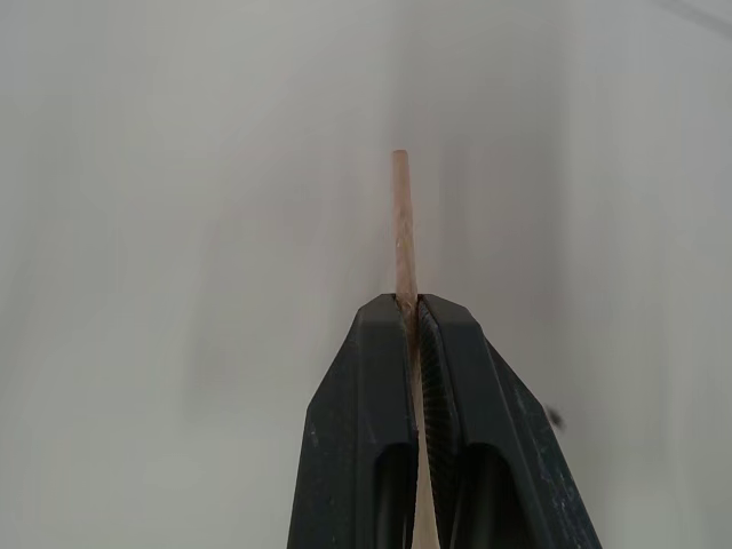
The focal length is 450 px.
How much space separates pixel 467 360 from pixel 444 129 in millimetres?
70

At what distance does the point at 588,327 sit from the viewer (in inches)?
4.66

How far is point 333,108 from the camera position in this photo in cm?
11.7

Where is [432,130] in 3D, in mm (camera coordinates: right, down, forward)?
(17, -38, 117)

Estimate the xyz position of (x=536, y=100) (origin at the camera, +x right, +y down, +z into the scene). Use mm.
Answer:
(48, -50, 126)

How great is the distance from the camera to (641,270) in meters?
0.125

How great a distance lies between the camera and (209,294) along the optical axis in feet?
0.350

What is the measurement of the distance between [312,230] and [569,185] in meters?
0.072

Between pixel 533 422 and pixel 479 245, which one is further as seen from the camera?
pixel 479 245

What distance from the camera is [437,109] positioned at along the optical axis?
118 millimetres

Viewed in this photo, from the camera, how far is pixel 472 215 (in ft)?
0.377

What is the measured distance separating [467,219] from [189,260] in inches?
2.70

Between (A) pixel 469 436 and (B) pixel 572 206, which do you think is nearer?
(A) pixel 469 436

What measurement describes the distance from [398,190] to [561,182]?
4.7 cm

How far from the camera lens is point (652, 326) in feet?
0.403

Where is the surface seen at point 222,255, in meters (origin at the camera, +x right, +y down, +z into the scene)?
(-0.034, -0.005, 0.108)

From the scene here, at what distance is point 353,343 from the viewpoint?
0.071m

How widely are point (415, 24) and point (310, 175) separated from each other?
2.04 inches

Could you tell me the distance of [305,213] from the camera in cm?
11.2

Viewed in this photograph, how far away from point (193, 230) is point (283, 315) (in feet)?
0.098

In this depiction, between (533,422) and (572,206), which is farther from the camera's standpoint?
(572,206)
